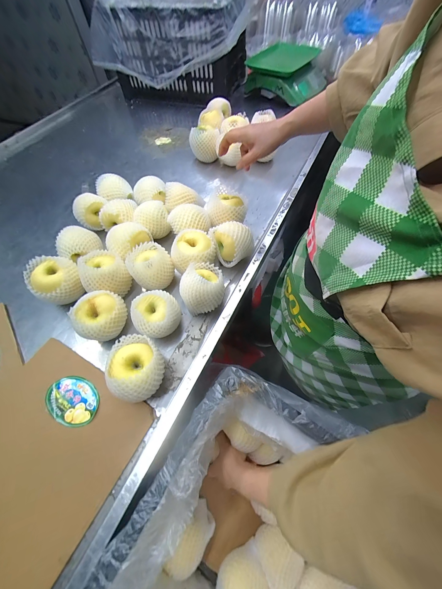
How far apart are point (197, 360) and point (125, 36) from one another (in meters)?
1.10

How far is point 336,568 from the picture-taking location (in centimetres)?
20.1

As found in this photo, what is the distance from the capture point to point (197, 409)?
333 mm

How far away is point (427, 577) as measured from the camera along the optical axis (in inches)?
6.28

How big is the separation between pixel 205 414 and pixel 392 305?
27.3cm

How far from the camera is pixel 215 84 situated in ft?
2.69

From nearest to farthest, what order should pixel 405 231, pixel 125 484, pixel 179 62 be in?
pixel 405 231, pixel 125 484, pixel 179 62

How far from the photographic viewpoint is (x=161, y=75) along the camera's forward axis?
83.0 centimetres

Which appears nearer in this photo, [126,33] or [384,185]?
[384,185]

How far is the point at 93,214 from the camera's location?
0.54 metres

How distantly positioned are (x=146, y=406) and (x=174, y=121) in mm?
1018

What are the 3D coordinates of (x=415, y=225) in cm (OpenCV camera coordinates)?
(13.3, -4.7, 15.1)

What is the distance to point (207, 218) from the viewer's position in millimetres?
517

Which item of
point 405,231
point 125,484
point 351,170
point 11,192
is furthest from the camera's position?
point 11,192

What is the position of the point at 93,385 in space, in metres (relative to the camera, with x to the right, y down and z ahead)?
(-0.225, 0.161, 0.391)

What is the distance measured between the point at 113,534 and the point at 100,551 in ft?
0.07

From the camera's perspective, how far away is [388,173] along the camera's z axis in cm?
16.8

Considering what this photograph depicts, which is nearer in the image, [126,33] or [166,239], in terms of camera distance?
[166,239]

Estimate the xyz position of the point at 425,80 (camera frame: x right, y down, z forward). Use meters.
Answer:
(0.148, -0.155, 0.160)

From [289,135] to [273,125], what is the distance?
0.03 m

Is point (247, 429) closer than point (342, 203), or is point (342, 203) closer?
point (342, 203)

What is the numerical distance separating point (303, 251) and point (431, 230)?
23.5 centimetres

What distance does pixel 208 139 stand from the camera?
689mm
